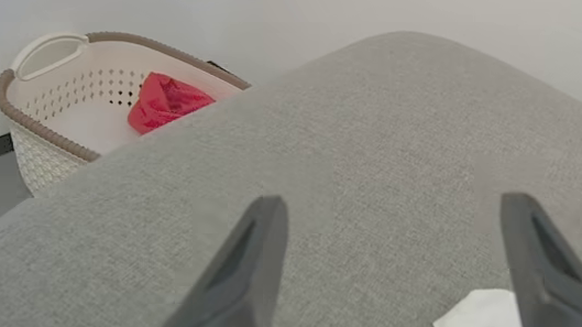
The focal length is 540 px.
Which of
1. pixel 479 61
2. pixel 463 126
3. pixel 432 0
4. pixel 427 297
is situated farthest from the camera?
pixel 432 0

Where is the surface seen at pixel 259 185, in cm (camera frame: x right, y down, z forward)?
(-1.7, 1.2, 31.2)

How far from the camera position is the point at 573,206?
0.324 meters

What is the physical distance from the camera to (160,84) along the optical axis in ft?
2.407

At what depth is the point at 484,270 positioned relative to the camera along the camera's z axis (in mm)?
278

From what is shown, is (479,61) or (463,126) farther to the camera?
(479,61)

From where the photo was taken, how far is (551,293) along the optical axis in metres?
0.072

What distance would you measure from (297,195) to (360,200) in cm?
3.5

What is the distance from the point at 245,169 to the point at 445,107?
166 millimetres

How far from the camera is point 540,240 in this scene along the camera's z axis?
83 millimetres

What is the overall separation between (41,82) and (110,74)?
11.5 centimetres

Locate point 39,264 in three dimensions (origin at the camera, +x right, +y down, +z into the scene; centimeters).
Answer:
(-11.1, 4.5, 27.1)

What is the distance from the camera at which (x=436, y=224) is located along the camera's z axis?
0.981ft

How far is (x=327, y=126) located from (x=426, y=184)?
0.078 m

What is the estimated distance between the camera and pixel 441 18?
2.335ft

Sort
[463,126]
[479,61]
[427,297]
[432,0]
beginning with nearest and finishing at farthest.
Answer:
[427,297], [463,126], [479,61], [432,0]

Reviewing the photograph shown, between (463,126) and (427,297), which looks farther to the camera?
(463,126)

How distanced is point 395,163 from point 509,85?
180 millimetres

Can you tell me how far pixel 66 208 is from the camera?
0.968 ft

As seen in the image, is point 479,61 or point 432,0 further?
point 432,0

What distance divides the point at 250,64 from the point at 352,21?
232 mm

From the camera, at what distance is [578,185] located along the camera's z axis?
13.46 inches

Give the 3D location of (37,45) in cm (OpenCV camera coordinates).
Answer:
(-29.4, -14.0, 69.2)
